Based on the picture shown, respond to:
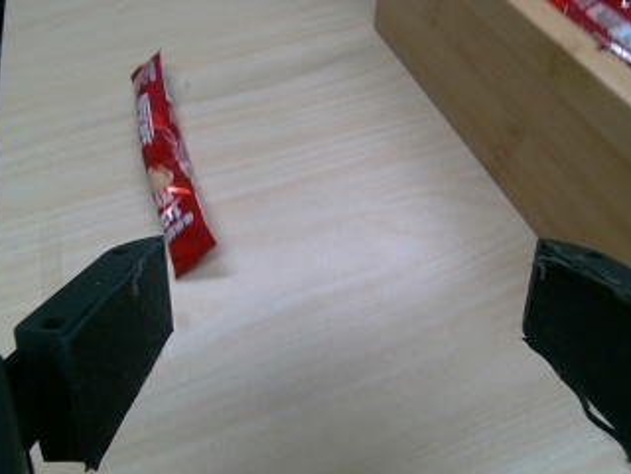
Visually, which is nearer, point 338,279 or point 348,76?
point 338,279

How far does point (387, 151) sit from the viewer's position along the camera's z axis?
0.739ft

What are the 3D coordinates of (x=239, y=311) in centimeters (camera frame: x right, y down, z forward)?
(-3.2, 3.1, 18.0)

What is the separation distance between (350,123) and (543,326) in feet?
0.56

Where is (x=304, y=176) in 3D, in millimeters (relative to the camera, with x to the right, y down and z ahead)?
(-6, -31, 218)

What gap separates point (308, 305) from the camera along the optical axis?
18.0cm

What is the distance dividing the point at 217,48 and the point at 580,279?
0.870 feet

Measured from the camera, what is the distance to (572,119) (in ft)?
0.51

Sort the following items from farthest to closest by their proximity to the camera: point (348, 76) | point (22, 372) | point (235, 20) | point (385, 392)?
point (235, 20) > point (348, 76) > point (385, 392) > point (22, 372)

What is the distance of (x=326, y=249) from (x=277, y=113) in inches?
3.73

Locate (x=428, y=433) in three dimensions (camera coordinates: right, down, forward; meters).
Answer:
(0.040, 0.070, 0.152)

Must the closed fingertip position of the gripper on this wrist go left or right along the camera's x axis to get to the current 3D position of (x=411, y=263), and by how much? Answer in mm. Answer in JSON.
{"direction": "right", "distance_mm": 34}

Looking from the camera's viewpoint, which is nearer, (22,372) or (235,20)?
(22,372)

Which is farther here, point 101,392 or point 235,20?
point 235,20

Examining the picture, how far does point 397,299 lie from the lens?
0.18m

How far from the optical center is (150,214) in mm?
209

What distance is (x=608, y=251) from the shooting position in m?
0.16

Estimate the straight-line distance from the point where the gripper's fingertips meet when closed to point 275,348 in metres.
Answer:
0.07

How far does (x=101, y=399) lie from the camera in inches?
2.72

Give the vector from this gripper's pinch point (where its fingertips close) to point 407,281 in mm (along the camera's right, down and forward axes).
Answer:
(31, 11, 71)

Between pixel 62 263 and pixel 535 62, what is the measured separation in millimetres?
219

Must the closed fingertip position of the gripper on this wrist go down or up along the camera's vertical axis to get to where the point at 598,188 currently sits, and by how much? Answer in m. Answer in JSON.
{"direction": "up", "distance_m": 0.025}

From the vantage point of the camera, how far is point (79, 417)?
0.209 ft

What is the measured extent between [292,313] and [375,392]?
4.5 centimetres

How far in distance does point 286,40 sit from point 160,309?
0.24m

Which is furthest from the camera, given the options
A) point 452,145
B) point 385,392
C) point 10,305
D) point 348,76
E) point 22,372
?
point 348,76

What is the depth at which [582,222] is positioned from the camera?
0.548 feet
